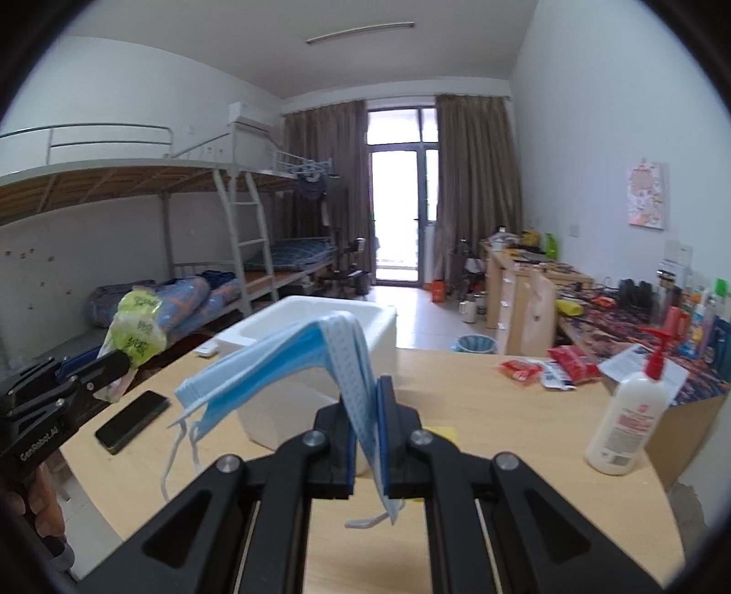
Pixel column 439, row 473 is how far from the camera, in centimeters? 6.2 centimeters.
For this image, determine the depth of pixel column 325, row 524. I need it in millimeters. 223 millimeters.
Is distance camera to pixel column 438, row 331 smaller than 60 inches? No.
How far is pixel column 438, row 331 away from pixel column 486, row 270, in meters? 0.861 meters.
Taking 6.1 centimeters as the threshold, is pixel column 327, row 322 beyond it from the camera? Yes.
